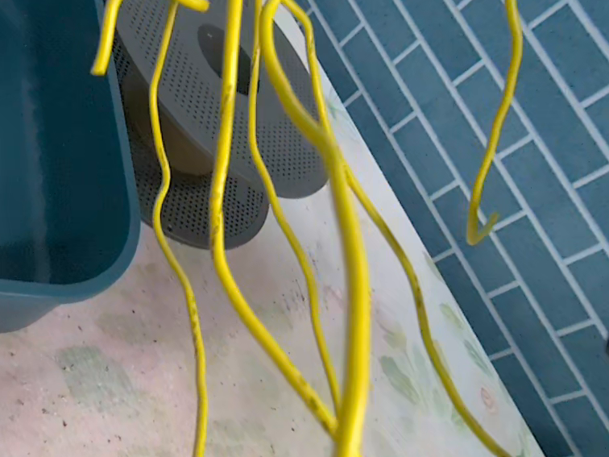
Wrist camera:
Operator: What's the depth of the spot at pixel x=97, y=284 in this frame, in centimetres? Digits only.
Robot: 19.2
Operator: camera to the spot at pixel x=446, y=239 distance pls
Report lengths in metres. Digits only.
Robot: 0.733
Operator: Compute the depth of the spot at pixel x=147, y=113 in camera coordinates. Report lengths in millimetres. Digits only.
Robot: 298
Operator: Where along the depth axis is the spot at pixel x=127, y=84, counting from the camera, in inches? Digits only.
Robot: 11.4
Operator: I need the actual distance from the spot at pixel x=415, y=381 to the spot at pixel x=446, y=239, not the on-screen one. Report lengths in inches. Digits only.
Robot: 10.5
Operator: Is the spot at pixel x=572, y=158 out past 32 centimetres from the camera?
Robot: yes
